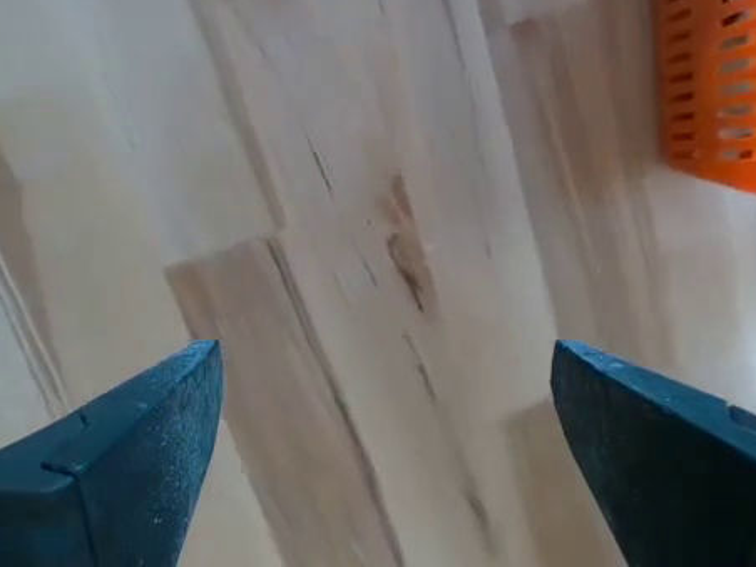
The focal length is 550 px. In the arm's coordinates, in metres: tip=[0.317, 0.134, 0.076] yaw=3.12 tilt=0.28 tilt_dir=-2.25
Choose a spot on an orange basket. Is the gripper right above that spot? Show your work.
Orange basket: pixel (720, 0)
Where the gripper would land: (328, 287)
Error right in the picture ~ 0.122 m
Error up in the picture ~ 0.096 m
Picture right, in the arm's axes = (cos(yaw), sin(yaw)) = (cos(3.12), sin(3.12)) = (-1.000, 0.022)
Picture up, in the arm's axes = (-sin(yaw), cos(yaw)) = (-0.022, -1.000)
Move = error right * picture right + error up * picture up = 0.122 * (-1.000, 0.022) + 0.096 * (-0.022, -1.000) = (-0.124, -0.093) m
Goal = tip + move = (0.317, 0.134) + (-0.124, -0.093) = (0.193, 0.041) m
Length of the move = sqrt((-0.124)**2 + (-0.093)**2) = 0.155 m
Lined up (within 0.02 m)? 0.155 >= 0.02, so no
